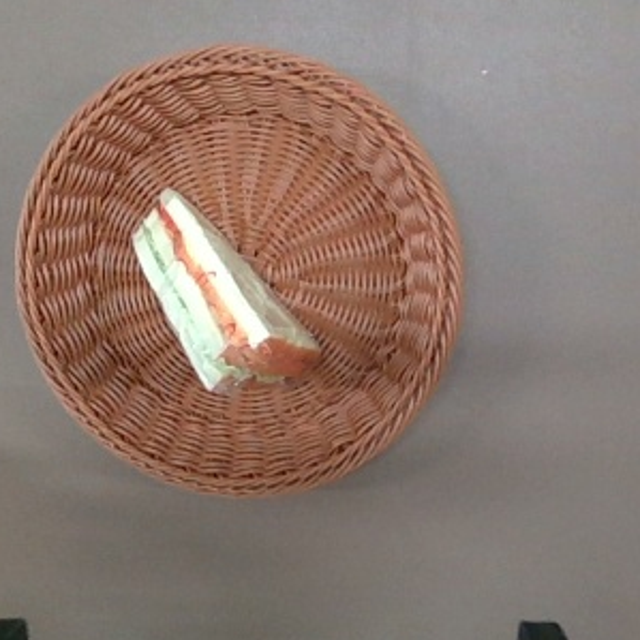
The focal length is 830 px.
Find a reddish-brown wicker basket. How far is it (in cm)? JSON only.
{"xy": [285, 153], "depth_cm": 56.1}
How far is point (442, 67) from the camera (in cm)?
55.3
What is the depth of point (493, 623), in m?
0.65
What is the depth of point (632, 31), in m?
0.54
